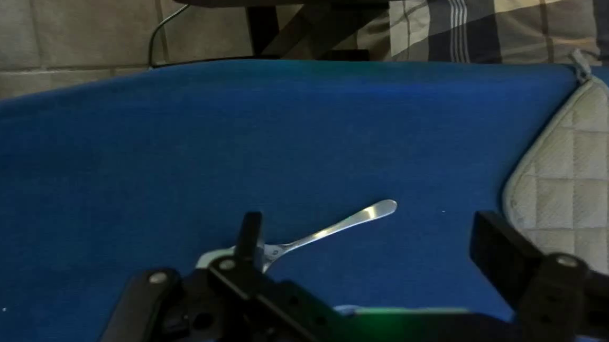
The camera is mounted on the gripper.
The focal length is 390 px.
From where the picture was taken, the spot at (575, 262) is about 11.7 centimeters away.
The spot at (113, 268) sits 26.4 centimeters from the camera.
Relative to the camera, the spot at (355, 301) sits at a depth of 33.1 centimeters.
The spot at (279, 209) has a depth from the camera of 30.8 centimeters.
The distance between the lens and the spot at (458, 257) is 37.3 centimeters.
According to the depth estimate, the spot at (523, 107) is 40.8 centimeters from the camera.
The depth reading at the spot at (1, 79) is 96.0 centimeters.
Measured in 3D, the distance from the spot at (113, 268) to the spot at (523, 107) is 40.9 centimeters.
